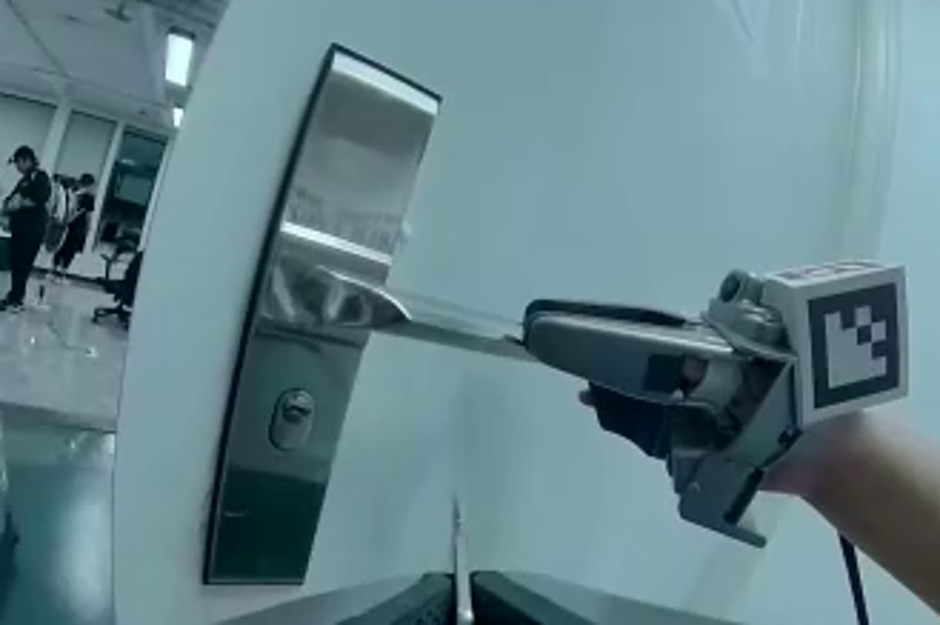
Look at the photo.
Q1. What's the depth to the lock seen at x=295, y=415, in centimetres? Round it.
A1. Around 24 cm

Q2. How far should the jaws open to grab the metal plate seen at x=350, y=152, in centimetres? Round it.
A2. Around 7 cm

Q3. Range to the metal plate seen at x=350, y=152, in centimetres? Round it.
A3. Around 21 cm

